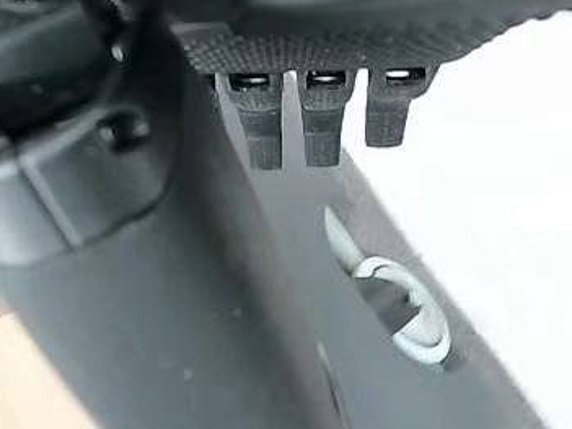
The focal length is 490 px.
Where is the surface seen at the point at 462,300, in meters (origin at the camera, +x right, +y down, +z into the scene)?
(0.203, 0.100, 0.581)

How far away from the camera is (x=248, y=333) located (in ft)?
0.23

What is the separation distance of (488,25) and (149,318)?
0.06 metres

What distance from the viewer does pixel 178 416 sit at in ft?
0.24

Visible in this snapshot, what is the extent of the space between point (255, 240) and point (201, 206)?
0.01 metres

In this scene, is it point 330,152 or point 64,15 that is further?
point 330,152

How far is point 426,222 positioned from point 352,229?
0.09 m

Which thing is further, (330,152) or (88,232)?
(330,152)

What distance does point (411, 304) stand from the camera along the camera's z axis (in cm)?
58.9

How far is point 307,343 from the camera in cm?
8.5

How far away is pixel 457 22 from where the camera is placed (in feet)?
0.21

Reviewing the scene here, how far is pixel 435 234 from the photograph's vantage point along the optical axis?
58.4 cm

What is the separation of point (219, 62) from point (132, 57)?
0.03 m

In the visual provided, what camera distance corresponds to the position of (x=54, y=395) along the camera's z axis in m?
0.30

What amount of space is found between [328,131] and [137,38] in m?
0.12

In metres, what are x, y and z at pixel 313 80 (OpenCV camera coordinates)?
(0.007, -0.034, 0.124)

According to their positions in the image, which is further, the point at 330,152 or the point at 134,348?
the point at 330,152

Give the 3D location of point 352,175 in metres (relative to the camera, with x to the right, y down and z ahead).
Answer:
(0.082, -0.049, 0.619)

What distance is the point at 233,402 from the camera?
0.07 metres

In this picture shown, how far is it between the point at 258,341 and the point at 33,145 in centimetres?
4.1

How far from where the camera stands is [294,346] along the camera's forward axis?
0.08 meters
